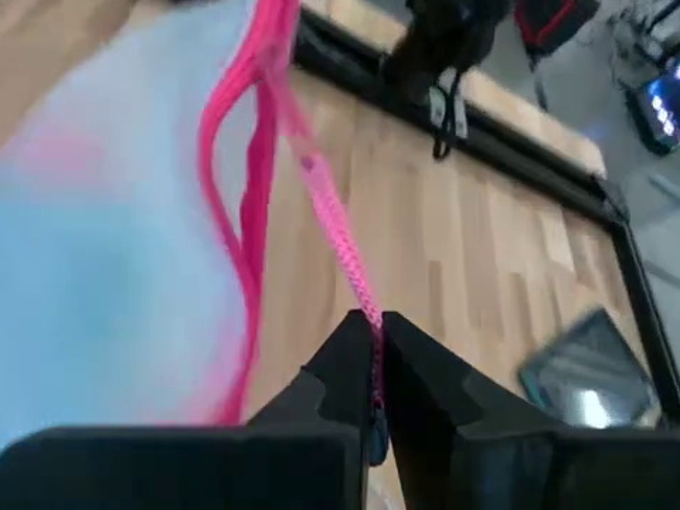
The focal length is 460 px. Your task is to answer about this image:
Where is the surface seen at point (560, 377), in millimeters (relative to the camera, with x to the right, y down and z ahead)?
(207, 115, 437)

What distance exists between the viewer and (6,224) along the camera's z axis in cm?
23.3

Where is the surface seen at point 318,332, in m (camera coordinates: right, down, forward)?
(-0.016, 0.056, 0.334)

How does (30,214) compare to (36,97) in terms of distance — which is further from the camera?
(36,97)

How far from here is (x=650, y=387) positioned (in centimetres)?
50.5

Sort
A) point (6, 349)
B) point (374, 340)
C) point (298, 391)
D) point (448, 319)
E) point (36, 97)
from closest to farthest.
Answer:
1. point (298, 391)
2. point (374, 340)
3. point (6, 349)
4. point (36, 97)
5. point (448, 319)

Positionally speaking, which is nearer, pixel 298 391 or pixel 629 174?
pixel 298 391

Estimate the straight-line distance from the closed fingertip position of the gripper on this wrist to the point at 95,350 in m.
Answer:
0.179

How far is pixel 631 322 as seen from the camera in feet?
1.825

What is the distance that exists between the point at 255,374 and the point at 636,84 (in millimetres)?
3962

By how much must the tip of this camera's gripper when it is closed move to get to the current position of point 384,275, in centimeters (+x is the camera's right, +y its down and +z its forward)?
(2.8, -0.1, 28.2)

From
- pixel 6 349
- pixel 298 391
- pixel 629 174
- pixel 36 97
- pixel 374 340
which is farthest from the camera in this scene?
pixel 629 174

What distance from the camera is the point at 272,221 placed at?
0.359m

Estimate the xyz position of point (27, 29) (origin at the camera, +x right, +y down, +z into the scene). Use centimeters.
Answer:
(-22.5, -16.2, 32.5)

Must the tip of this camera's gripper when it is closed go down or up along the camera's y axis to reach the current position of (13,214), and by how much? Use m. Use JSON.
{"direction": "up", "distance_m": 0.039}

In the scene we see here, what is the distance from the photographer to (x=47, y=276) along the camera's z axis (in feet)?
0.754

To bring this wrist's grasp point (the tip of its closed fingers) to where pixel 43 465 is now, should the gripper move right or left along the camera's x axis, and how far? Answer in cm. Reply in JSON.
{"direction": "left", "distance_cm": 3.1}

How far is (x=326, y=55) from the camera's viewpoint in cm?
45.0

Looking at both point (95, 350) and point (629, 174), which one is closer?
point (95, 350)

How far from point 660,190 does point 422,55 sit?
116.50 inches

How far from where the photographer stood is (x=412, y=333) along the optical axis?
9.1cm

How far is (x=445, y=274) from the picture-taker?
43.1 cm

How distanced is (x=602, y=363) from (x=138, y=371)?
0.449 meters

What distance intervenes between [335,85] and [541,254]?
296 mm

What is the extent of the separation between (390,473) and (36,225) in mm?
263

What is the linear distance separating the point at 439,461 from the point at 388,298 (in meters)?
0.318

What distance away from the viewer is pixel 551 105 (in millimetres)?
2519
